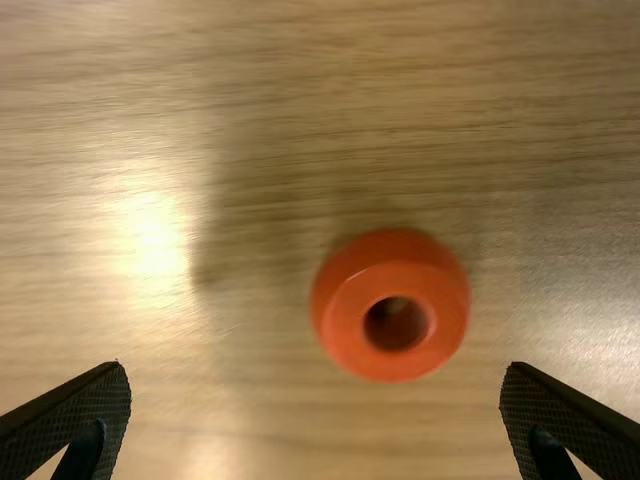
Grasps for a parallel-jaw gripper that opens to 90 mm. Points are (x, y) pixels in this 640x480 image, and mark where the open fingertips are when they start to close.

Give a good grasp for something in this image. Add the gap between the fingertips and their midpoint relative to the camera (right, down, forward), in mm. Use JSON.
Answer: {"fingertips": [[278, 323], [500, 255]], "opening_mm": 66, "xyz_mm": [21, 14, 112]}

